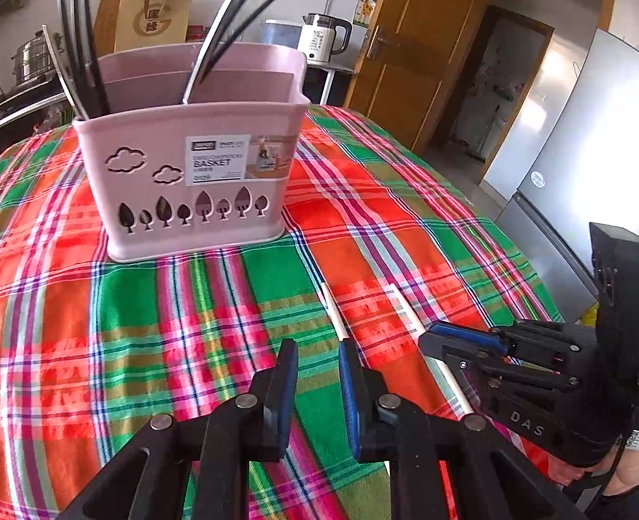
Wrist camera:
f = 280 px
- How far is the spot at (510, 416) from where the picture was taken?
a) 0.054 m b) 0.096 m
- b
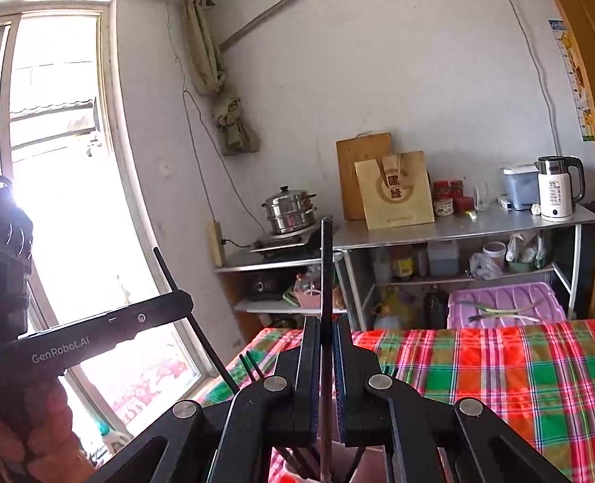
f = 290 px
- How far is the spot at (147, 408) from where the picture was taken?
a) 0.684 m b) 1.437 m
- b
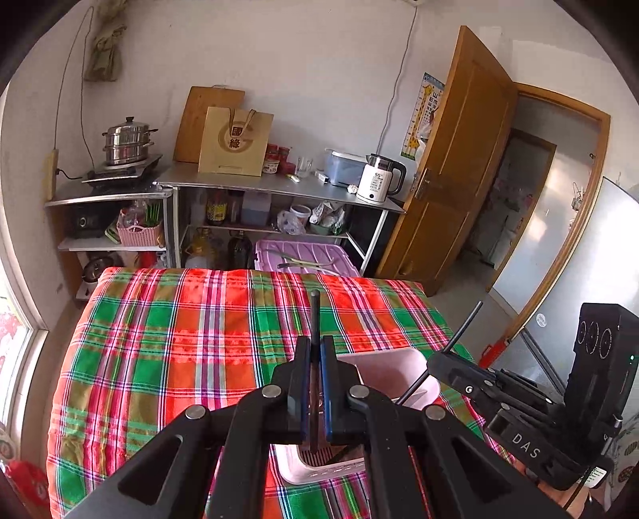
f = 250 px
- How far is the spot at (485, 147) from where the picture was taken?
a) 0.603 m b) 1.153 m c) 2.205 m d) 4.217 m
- b
